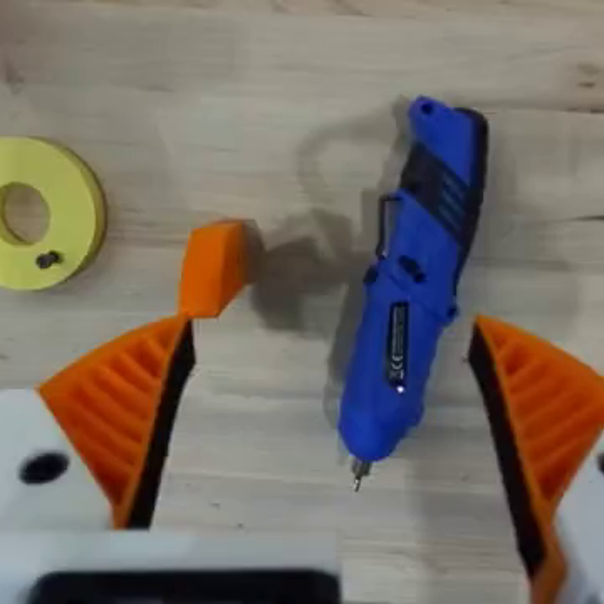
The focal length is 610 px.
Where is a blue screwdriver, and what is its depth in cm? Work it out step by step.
Location: (418, 302)
Edge pixels: (370, 462), (453, 108)
Size in the image = sqrt((453 - 370)^2 + (462 - 108)^2) = 364 px
Real size: about 20.1 cm
Depth = focal length * real size / size in the image = 610 * 20.1 / 364 = 33.7 cm
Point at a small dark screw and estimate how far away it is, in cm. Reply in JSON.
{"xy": [46, 260], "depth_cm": 35.4}
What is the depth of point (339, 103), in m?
0.35
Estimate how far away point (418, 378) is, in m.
0.34
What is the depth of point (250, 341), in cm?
38.2
